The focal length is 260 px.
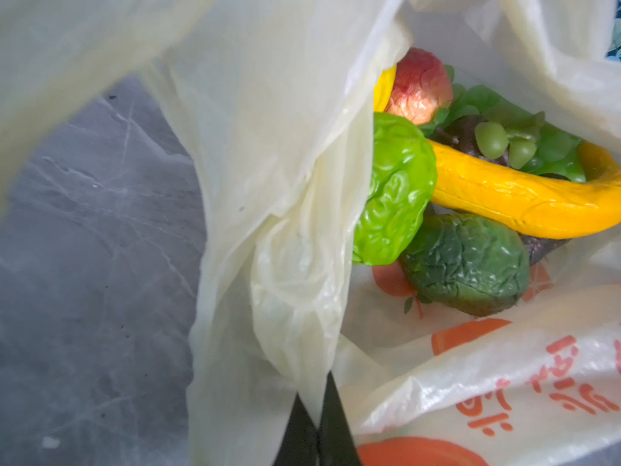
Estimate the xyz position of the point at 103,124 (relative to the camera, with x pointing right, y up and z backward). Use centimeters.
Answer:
(-10.5, 5.2, -13.8)

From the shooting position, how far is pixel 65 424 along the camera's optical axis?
10.4cm

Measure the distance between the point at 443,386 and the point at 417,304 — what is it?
0.054 m

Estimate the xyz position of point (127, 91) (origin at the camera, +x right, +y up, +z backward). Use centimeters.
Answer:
(-9.9, 7.2, -14.6)

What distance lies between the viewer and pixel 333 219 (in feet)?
0.201

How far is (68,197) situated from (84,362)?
7.0 centimetres

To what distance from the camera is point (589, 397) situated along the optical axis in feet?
0.289

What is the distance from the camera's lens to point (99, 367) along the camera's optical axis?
0.368 ft

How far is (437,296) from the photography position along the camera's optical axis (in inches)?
5.26

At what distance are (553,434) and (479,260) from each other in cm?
6.5

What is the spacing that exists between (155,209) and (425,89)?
16.1 cm

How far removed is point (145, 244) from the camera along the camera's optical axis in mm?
129

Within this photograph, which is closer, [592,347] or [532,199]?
[592,347]

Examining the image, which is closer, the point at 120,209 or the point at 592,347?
the point at 592,347

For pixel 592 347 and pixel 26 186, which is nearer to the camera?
pixel 592 347

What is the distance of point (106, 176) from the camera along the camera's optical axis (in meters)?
0.132

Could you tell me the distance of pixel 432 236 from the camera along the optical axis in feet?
0.438

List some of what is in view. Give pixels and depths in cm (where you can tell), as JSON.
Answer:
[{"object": "plastic bag", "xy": [283, 161]}, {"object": "top banana", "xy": [526, 201], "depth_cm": 13.5}]
